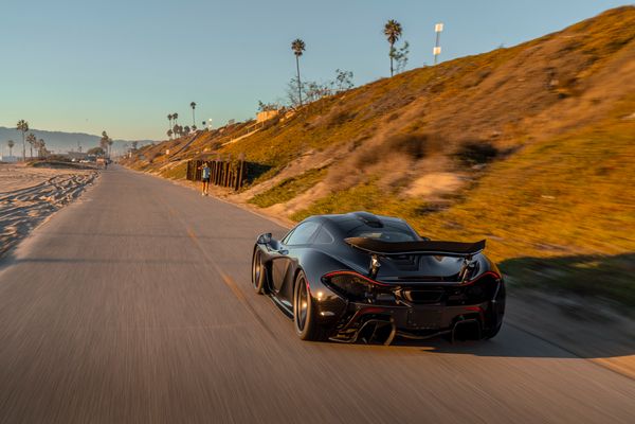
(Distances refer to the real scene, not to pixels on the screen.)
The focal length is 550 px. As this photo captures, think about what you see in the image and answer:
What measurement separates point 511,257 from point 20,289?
7.78 meters

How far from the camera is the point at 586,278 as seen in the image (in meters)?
7.74

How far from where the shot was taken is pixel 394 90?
50.4 metres

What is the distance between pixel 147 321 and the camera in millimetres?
5840

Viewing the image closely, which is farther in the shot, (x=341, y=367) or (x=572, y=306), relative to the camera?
(x=572, y=306)

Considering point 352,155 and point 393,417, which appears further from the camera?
point 352,155

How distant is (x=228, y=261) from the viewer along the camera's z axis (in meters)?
9.97

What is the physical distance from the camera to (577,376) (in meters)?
4.47

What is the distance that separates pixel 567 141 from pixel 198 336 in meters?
13.3

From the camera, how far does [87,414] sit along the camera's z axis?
3477 millimetres

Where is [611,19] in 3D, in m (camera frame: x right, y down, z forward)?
(15.94, -10.43, 29.62)

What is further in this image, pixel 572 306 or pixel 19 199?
pixel 19 199

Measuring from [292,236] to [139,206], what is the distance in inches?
695

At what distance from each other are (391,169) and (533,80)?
8256mm

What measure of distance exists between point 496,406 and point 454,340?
53.0 inches

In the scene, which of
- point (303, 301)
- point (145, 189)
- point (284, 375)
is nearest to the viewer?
point (284, 375)

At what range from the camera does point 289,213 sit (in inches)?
838

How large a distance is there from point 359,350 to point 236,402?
62.8 inches

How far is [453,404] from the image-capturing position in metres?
3.78

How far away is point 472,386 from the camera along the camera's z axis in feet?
13.6

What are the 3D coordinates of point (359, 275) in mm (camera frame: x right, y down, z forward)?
(357, 538, 4664)

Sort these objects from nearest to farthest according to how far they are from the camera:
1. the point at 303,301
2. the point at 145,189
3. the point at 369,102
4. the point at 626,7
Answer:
the point at 303,301, the point at 626,7, the point at 145,189, the point at 369,102

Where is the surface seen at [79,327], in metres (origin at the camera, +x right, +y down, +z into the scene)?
(-2.43, 1.17, 5.57)
